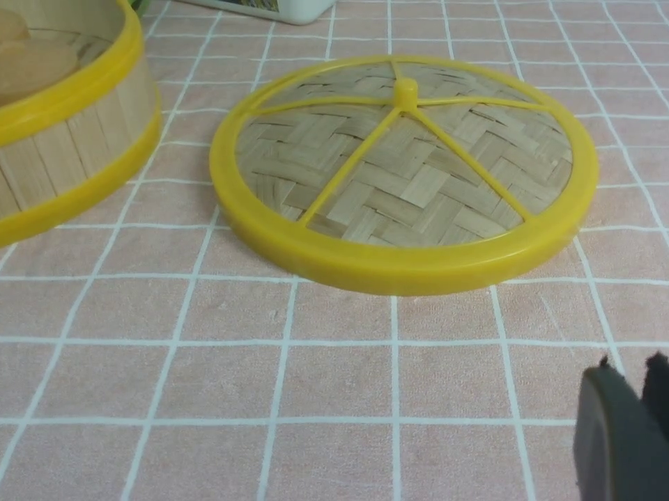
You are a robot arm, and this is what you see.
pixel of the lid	(403, 175)
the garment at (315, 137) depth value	Not in view.
